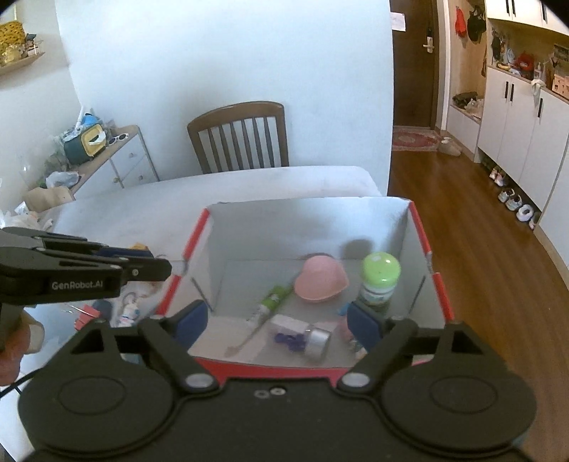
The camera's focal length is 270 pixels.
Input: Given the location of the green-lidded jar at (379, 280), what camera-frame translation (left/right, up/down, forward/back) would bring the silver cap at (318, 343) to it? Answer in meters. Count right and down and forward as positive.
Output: 0.065, -0.067, 0.001
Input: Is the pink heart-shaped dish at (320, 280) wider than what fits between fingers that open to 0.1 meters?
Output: Nope
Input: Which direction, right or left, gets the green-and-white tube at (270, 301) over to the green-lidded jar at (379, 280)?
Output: right
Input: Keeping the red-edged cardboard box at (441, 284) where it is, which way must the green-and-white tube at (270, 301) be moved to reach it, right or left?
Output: right
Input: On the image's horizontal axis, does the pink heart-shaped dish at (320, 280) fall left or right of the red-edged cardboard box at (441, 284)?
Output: left
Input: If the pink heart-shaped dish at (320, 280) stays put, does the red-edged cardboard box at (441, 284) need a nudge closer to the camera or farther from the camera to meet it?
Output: farther
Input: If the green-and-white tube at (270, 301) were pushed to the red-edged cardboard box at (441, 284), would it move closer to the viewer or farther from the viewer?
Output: closer
